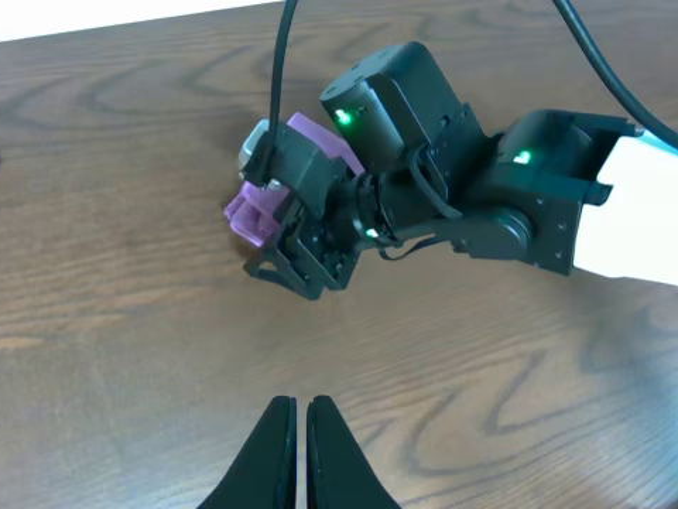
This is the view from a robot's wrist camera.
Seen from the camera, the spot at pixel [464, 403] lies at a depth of 48.0 centimeters.
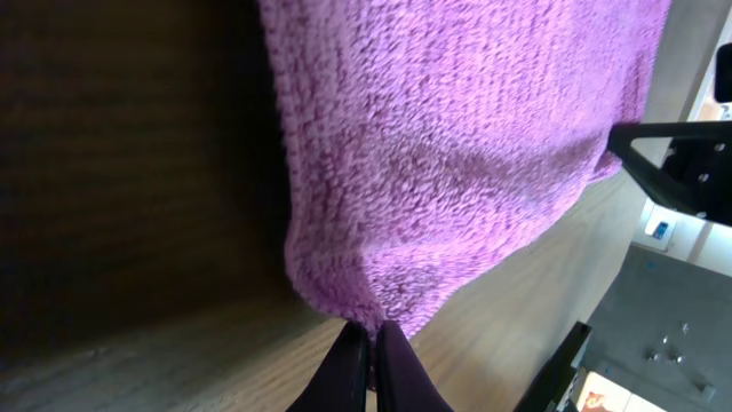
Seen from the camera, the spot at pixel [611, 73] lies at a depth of 21.4 centimeters.
